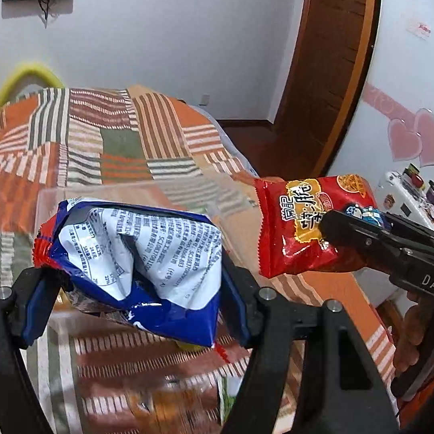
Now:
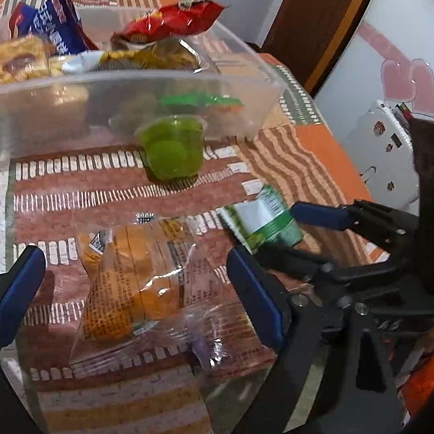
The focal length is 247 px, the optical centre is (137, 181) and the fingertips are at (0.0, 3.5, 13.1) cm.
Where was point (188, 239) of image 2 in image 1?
[199, 405]
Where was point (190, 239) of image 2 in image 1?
[200, 405]
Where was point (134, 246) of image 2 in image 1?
[166, 409]
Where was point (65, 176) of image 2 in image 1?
[114, 351]
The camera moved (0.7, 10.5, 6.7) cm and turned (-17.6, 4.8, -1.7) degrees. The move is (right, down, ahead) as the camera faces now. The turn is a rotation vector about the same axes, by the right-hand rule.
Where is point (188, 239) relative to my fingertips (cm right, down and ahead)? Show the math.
In image 1: (199, 405)
Lens distortion: too large to triangulate
Depth ≈ 11.2 cm
Right of the camera = (x - centre x) * depth / focal length = (188 - 137) * 11.2 / 247 = 2.3 cm
Down from the camera = (y - centre y) * depth / focal length = (239 - 181) * 11.2 / 247 = 2.6 cm
Offset = (right, down, depth) - fingertips = (2.3, 2.6, 11.2) - (0.0, 3.5, 13.1) = (2.3, -0.9, -1.9) cm
Would closing now pinch that exact spot? maybe
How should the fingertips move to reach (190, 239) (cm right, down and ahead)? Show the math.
In image 1: (200, 405)
Lens distortion: too large to triangulate
Depth ≈ 11.2 cm
Right of the camera ≈ 2.5 cm
Down from the camera ≈ 2.8 cm
Offset = (right, down, depth) - fingertips = (2.5, 2.8, 11.2) - (0.0, 3.5, 13.1) = (2.5, -0.7, -1.9) cm
Would closing now pinch that exact spot? maybe
